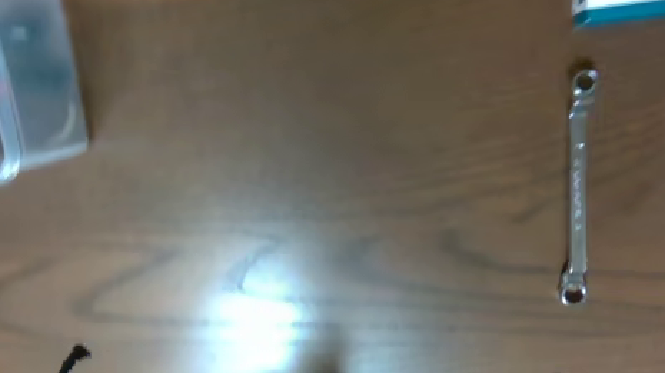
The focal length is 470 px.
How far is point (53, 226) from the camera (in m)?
0.383
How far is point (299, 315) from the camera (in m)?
0.377
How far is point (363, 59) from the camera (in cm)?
31.9
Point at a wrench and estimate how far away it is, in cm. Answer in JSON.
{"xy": [574, 282], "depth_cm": 33.7}
